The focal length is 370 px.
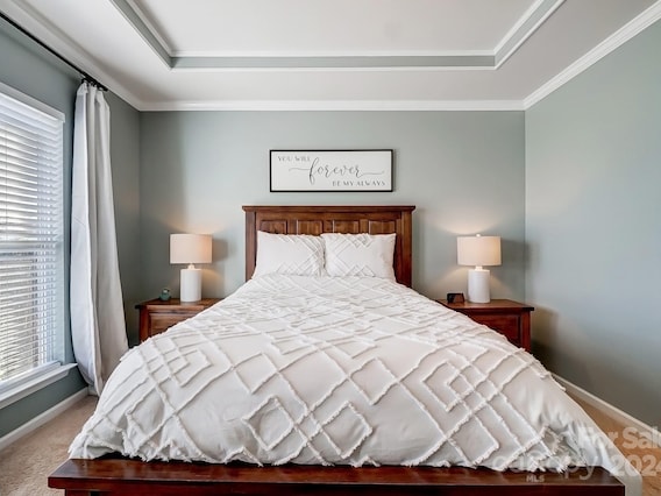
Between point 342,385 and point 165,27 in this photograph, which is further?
point 165,27

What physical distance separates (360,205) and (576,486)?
275cm

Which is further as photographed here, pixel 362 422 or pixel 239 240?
pixel 239 240

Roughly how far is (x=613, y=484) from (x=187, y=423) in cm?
124

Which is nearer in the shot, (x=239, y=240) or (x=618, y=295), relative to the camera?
(x=618, y=295)

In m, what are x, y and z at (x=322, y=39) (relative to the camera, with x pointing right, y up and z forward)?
(-0.06, 1.55, 2.78)

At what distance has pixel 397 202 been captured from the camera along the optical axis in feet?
11.9

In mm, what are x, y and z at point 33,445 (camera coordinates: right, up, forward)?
(-1690, -1120, 2105)

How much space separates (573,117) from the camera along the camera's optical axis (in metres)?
2.96

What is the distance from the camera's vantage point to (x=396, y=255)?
3549 millimetres

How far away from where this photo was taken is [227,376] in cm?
119

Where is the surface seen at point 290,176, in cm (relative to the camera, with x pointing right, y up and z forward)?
(-39, 69, 360)

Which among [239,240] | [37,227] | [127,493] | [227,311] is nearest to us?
[127,493]

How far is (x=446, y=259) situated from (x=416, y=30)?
1.98 m

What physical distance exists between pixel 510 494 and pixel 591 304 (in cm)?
224

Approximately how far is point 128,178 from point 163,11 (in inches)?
61.3

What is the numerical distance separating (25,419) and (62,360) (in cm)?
46

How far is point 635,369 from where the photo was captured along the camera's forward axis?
237cm

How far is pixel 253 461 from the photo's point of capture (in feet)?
3.71

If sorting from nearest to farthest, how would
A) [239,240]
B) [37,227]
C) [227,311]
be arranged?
1. [227,311]
2. [37,227]
3. [239,240]

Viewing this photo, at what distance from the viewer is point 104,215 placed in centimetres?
281

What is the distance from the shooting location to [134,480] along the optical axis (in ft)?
3.53

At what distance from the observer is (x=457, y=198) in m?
3.64
